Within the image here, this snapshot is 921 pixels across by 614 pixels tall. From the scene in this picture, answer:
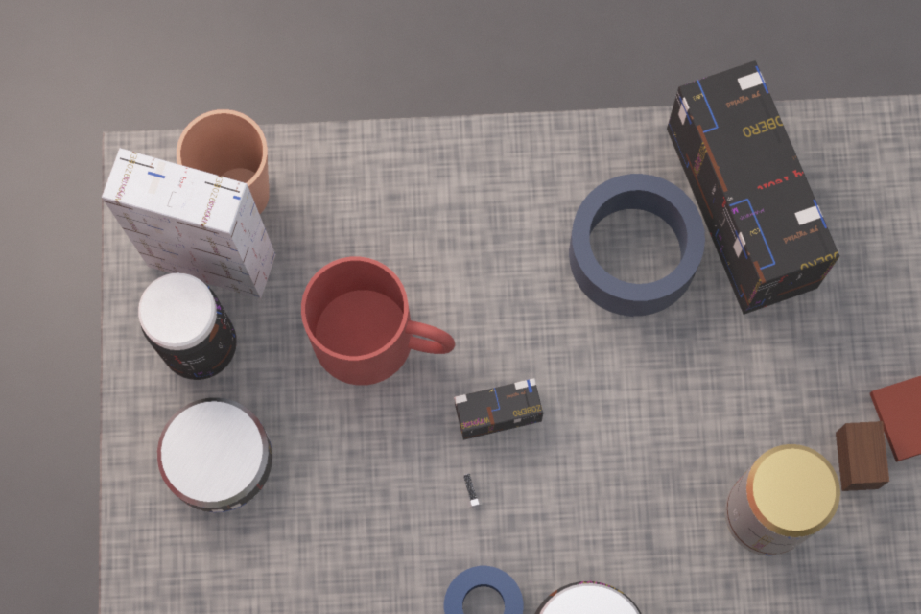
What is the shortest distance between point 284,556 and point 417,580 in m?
0.104

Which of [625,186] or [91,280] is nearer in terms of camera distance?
[625,186]

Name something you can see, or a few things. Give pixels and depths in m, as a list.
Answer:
- can (214, 455): 1.326 m
- cup (227, 151): 1.386 m

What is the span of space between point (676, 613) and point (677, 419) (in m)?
0.150

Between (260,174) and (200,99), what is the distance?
2.989 feet

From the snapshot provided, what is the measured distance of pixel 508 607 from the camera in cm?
131.0

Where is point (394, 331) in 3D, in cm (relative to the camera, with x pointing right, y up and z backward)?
(-5.2, -1.9, -138.1)

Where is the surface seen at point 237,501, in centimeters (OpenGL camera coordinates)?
(-16.9, -14.7, -132.2)

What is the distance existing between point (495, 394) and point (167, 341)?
9.91 inches

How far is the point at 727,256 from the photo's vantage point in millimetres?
1369

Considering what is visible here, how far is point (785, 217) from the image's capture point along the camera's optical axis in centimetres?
130.8

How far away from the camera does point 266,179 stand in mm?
1355

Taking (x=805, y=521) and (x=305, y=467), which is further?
(x=305, y=467)

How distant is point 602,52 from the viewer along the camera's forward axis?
2204 mm

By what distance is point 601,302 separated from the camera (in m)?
1.376

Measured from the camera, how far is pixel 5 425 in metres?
2.092

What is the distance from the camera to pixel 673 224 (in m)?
1.390
